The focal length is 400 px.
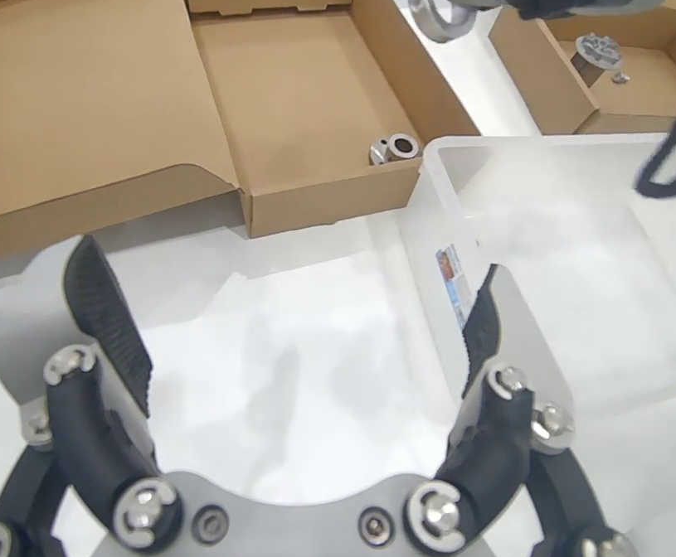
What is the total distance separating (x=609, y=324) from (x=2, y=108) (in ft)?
1.80

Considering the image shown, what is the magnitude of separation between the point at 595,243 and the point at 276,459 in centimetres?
36.3

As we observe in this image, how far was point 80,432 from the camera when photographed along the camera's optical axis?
0.07 metres

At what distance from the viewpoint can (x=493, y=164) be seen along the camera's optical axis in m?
0.33

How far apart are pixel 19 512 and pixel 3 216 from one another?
20.9cm

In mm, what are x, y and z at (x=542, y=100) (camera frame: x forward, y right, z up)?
(451, 225, 196)

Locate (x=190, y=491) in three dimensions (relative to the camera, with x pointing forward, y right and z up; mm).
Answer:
(64, -24, -35)

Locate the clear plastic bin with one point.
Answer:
(441,225)

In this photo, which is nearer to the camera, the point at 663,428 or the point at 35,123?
the point at 35,123

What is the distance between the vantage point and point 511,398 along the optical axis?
8.5cm

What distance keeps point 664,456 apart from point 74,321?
43.5 centimetres

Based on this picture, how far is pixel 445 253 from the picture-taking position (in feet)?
0.95

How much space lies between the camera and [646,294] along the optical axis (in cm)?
40.8

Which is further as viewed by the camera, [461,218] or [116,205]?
[461,218]

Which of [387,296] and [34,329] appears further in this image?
[387,296]

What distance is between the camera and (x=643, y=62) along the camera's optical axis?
57.9 cm

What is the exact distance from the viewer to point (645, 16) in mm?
552

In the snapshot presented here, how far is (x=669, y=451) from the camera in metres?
0.35
